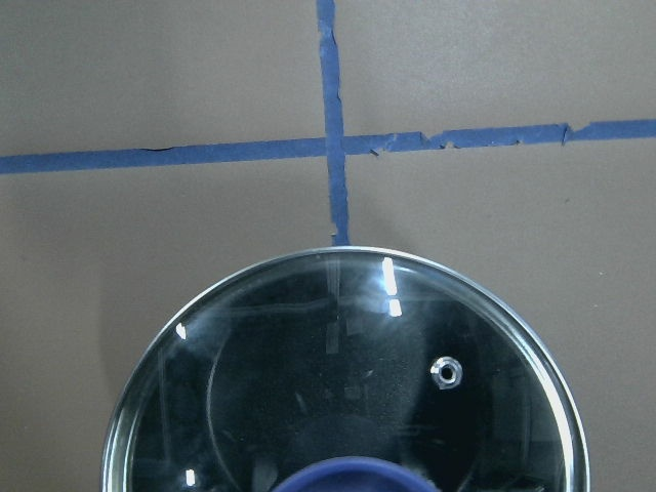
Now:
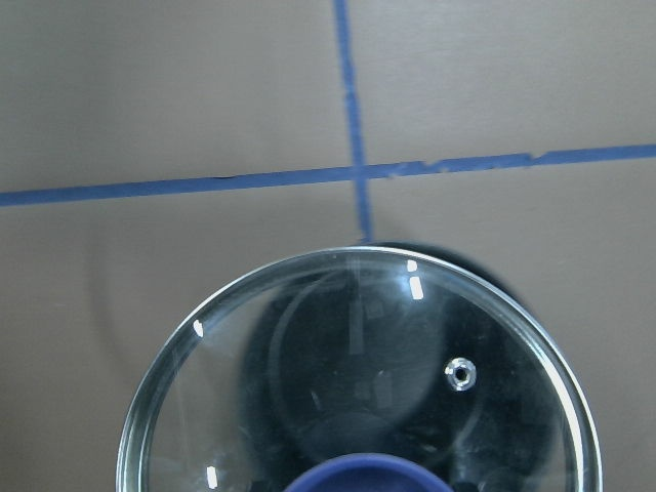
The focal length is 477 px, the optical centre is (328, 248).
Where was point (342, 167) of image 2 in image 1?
[314, 138]
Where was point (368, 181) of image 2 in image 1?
[347, 158]
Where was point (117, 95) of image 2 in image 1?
[19, 38]
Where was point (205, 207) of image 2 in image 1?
[131, 188]
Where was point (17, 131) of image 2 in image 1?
out of view
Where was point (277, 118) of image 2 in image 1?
[228, 70]
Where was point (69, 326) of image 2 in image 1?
out of view
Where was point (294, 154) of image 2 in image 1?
[250, 119]
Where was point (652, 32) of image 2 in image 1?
out of view
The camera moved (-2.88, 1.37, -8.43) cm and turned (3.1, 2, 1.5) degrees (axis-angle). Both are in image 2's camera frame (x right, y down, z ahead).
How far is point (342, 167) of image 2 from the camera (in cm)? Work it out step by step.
Match in image 1: (314, 138)
Lens distortion: small
With the camera's turn undone = (314, 138) rotated by (-3.1, -2, -1.5) degrees = (295, 165)
Shift in x = 295 - 342 = -47 px
Pixels from centre = 295 - 328 = -33 px
Depth = (focal length · move right - pixels from centre · move ahead) / shift = (477 · (-2.88) - (-33) · (-8.43)) / (-47) = (-1373.76 - 278.19) / (-47) = -1651.95 / (-47) = 35.1 cm
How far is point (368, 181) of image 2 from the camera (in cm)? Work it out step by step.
Match in image 1: (347, 158)
Lens distortion: small
With the camera's turn undone = (347, 158) rotated by (-3.1, -2, -1.5) degrees = (328, 184)
Shift in x = 328 - 368 = -40 px
Pixels from centre = 328 - 328 = 0 px
Depth = (focal length · move right - pixels from centre · move ahead) / shift = (477 · (-2.88) - 0 · (-8.43)) / (-40) = (-1373.76 - 0) / (-40) = -1373.76 / (-40) = 34.3 cm
